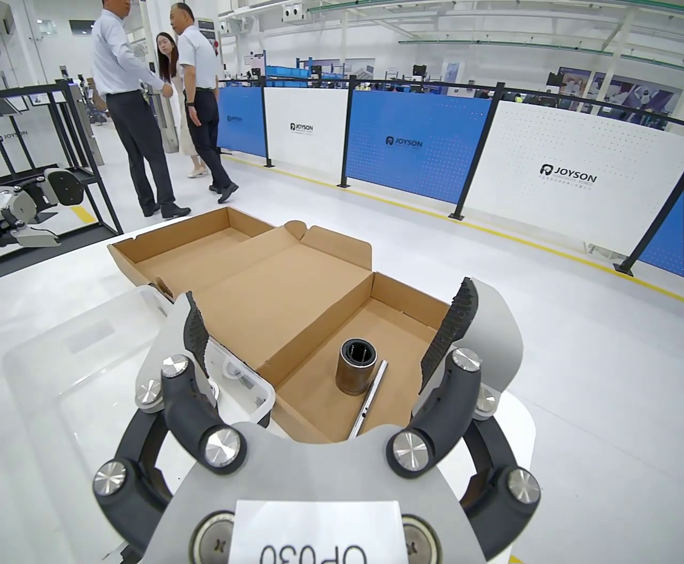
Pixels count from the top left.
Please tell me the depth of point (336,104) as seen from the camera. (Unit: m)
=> 2.839 metres
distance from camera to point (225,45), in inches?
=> 205.5 inches
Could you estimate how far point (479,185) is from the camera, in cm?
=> 241.2 centimetres
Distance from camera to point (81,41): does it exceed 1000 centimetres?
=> no
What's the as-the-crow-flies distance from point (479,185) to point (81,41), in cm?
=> 694.9 centimetres
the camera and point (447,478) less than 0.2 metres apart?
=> no
